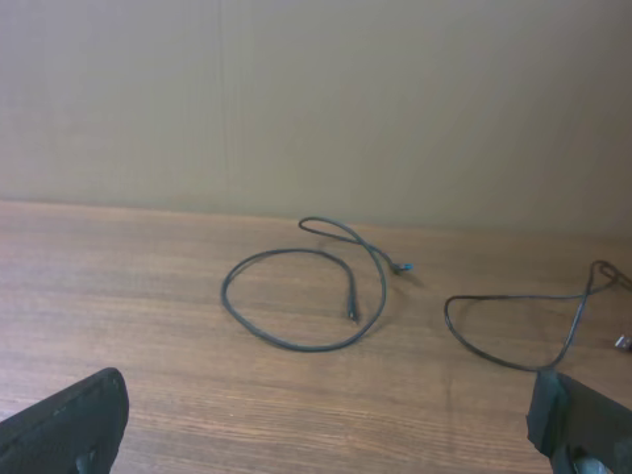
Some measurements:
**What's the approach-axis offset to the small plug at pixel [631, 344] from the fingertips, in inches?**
The small plug at pixel [631, 344] is 9.7 inches ahead.

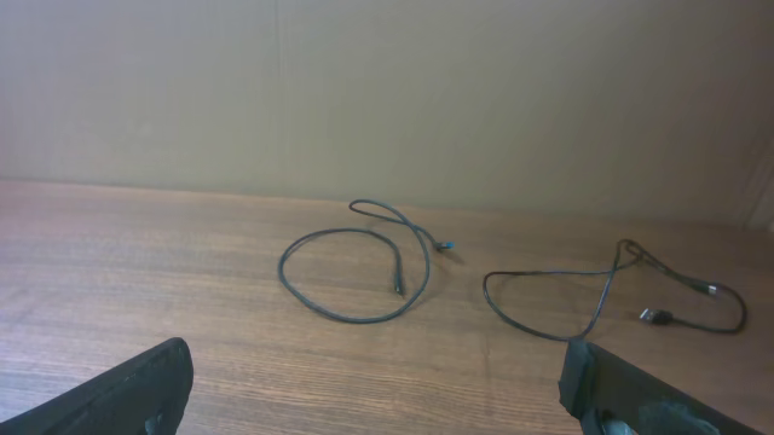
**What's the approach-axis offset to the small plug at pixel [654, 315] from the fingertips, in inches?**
The small plug at pixel [654, 315] is 9.7 inches ahead.

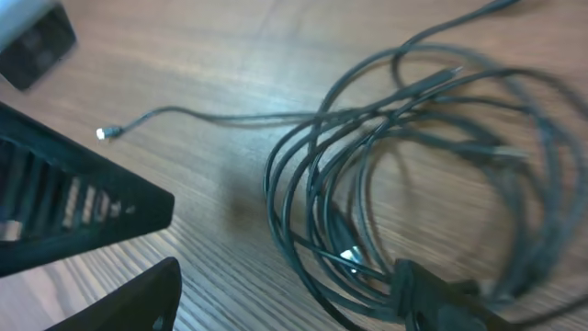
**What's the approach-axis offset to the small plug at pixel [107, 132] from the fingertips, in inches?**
The small plug at pixel [107, 132] is 9.4 inches ahead.

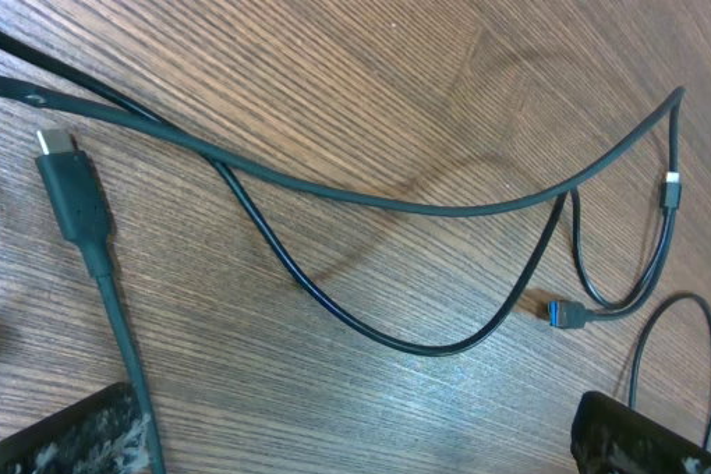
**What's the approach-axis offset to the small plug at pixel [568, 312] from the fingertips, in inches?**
The small plug at pixel [568, 312] is 4.9 inches ahead.

